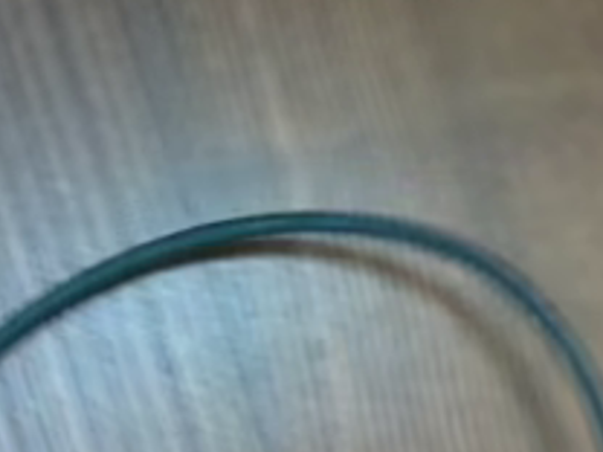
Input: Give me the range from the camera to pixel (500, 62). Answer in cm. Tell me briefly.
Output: 21.1 cm.
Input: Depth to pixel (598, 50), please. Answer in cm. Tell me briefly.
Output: 21.3 cm from the camera.
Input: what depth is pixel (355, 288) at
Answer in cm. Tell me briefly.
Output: It's 19.6 cm away.
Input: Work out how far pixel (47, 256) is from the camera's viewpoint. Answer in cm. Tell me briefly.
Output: 19.4 cm or so.
